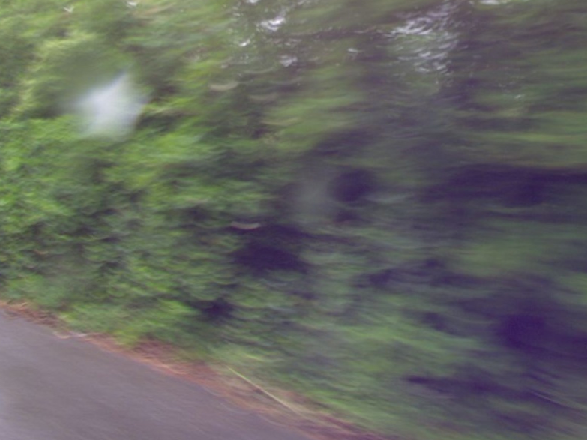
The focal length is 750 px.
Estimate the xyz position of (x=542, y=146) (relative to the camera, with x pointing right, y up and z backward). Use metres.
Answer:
(1.13, 0.32, -3.26)

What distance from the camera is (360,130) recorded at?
11.9 ft

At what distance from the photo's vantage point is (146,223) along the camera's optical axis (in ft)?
21.3

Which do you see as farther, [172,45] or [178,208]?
[172,45]

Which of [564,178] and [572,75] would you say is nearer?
[572,75]

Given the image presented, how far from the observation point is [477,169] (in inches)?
132

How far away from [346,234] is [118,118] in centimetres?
343

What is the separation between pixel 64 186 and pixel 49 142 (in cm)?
60

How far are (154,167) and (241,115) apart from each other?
109 centimetres

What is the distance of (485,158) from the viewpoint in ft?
12.0

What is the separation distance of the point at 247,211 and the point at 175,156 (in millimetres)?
1121

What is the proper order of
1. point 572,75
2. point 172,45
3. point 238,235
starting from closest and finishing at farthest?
point 572,75 → point 238,235 → point 172,45

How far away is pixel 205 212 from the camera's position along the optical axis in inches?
225

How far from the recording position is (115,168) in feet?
21.6

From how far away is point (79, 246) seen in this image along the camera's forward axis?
736 centimetres

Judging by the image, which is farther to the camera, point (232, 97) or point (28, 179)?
point (28, 179)

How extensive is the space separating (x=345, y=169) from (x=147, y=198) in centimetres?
238

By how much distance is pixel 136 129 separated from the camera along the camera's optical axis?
715 cm

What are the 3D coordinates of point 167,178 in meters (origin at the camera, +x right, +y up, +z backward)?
(-0.97, 0.33, -6.03)

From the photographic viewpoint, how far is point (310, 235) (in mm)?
5342

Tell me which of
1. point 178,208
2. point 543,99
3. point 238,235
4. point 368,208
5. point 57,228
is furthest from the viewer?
point 57,228

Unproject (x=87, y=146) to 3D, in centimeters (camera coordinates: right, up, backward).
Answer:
(-179, 65, -685)

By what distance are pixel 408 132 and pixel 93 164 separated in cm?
433
